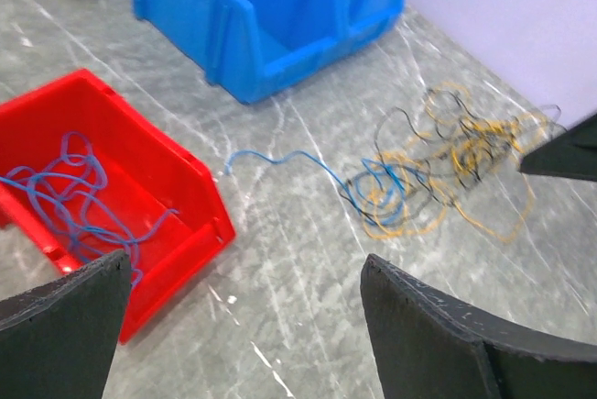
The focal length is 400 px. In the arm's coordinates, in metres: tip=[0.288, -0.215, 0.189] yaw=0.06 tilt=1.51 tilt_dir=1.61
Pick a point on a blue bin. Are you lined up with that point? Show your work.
Blue bin: at (253, 39)
Going straight down, the gripper lands at: (196, 375)
Error right in the image: about 0.015 m
Error up in the image: about 0.283 m
Image right, in the arm's axes = (cos(yaw), sin(yaw)) = (cos(0.06), sin(0.06)) = (0.998, 0.060)
Image up, in the arm's axes = (-sin(yaw), cos(yaw)) = (-0.060, 0.998)
Move = error right * image right + error up * image up = 0.015 * (0.998, 0.060) + 0.283 * (-0.060, 0.998) = (-0.002, 0.283) m
Goal = tip + move = (0.288, -0.215) + (-0.002, 0.283) = (0.286, 0.068) m
Distance to move = sqrt((-0.002)^2 + 0.283^2) = 0.283 m
Lined up (within 0.02 m)? 0.283 >= 0.02, so no
